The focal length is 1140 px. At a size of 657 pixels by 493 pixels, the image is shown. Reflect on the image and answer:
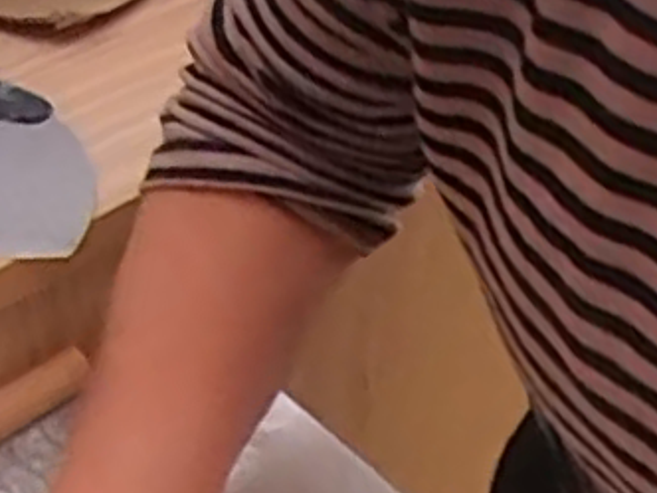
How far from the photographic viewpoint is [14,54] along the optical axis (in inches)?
22.68

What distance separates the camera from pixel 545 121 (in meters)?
0.297

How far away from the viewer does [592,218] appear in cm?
29.7

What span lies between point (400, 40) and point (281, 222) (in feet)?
0.293

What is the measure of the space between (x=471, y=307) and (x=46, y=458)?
1.503 feet

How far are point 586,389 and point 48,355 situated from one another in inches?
11.44

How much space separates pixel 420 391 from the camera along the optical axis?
0.897 metres

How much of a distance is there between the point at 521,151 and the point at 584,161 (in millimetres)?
19

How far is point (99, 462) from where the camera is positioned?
0.391 m

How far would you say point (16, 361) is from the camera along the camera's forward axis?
1.706 feet

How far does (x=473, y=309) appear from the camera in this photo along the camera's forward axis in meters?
0.903

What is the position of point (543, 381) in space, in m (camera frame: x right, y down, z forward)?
(0.060, 0.037, 0.340)

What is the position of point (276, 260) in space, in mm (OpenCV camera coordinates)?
(-19, 5, 416)

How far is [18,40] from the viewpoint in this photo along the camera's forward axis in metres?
0.584

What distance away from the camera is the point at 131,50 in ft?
1.952

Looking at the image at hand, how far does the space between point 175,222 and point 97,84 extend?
0.591 ft

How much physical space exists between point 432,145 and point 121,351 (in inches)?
5.41

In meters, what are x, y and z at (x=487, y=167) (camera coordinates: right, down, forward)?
(0.045, -0.023, 0.331)
